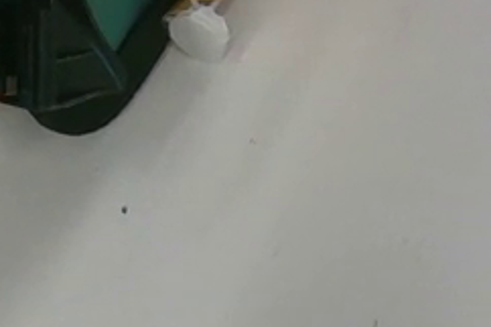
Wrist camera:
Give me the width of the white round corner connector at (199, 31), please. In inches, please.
1.4
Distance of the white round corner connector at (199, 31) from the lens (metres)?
0.465
